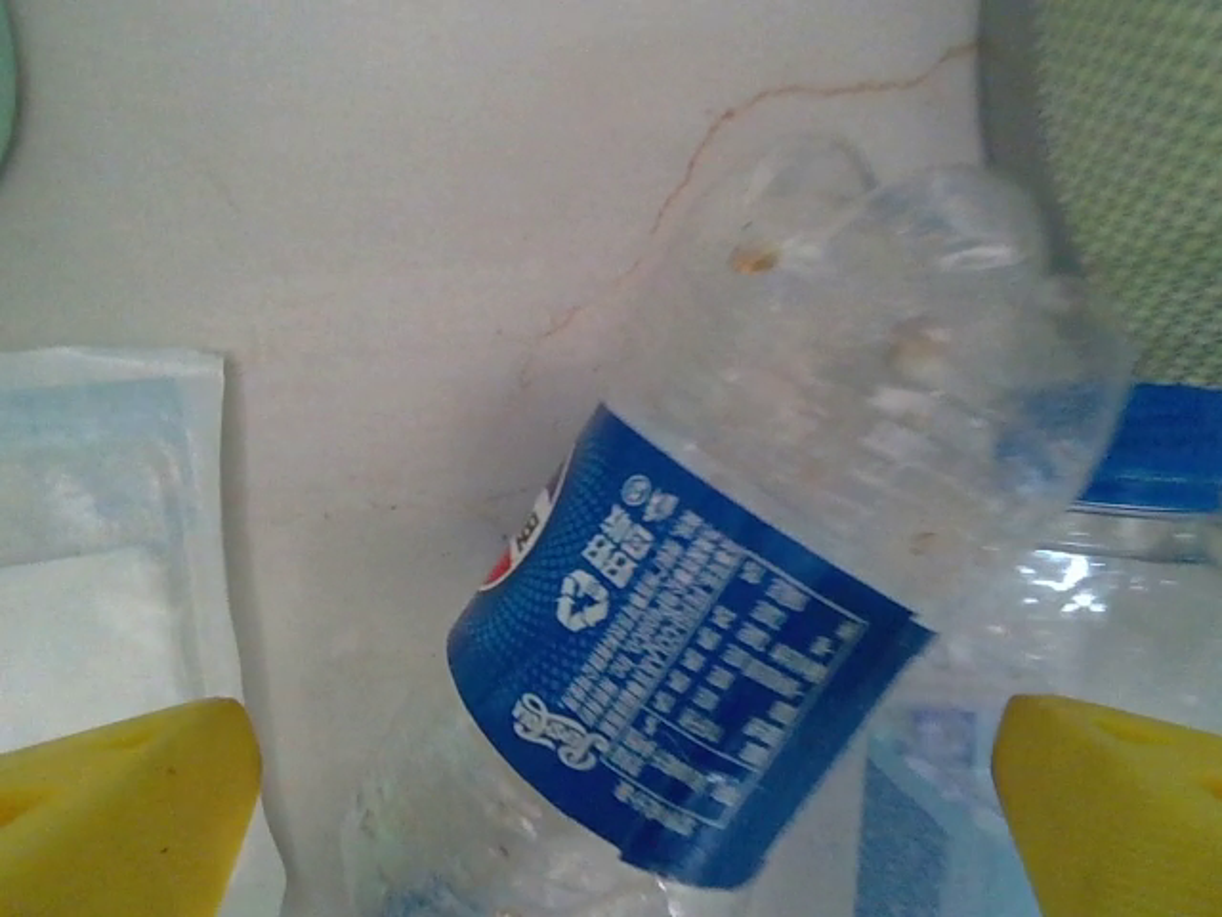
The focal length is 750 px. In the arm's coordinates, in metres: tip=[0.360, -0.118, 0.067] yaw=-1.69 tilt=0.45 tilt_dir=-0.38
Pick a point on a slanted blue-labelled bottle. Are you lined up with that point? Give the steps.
Slanted blue-labelled bottle: at (764, 631)
Going straight down, the gripper lands at: (624, 737)
Error right in the image: about 0.014 m
Error up in the image: about 0.016 m
Image right, in the arm's axes = (cos(yaw), sin(yaw)) = (cos(-1.69), sin(-1.69)) = (-0.119, -0.993)
Image up, in the arm's axes = (-sin(yaw), cos(yaw)) = (0.993, -0.119)
Move = error right * image right + error up * image up = 0.014 * (-0.119, -0.993) + 0.016 * (0.993, -0.119) = (0.014, -0.016) m
New position = tip + move = (0.360, -0.118) + (0.014, -0.016) = (0.374, -0.134) m
Distance to move = sqrt(0.014^2 + (-0.016)^2) = 0.021 m
Lined up (within 0.02 m)? 0.021 >= 0.02, so no
